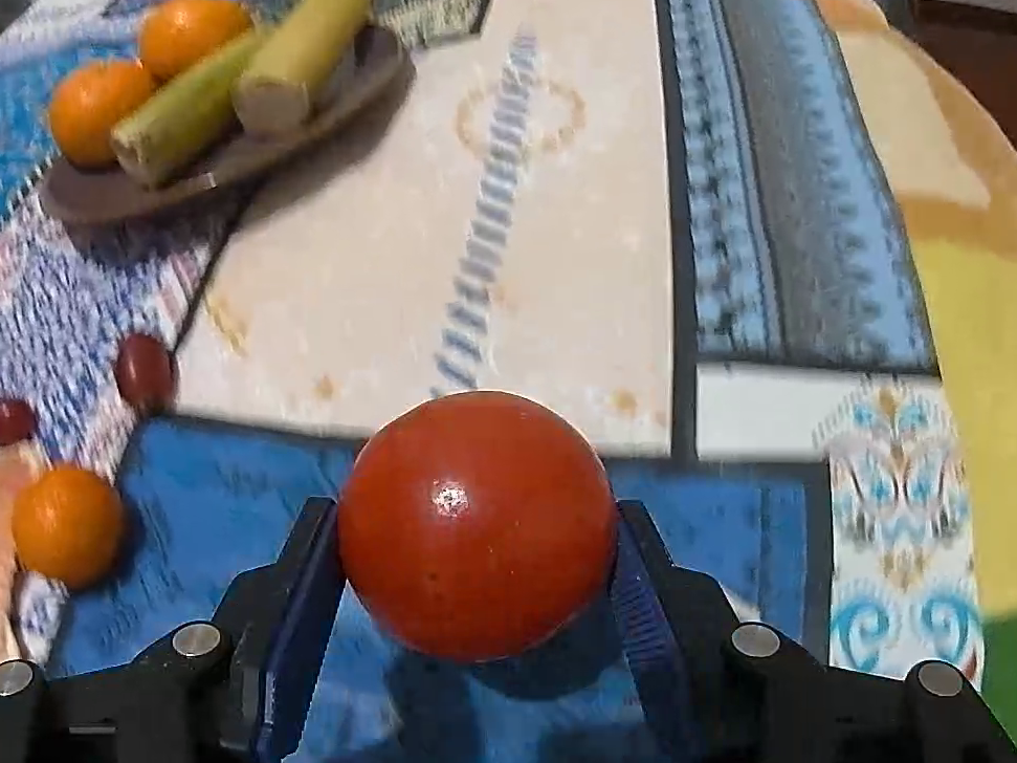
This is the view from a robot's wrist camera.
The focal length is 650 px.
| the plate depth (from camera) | 27.2 centimeters |
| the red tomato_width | 4.7 centimeters |
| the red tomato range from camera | 9.8 centimeters |
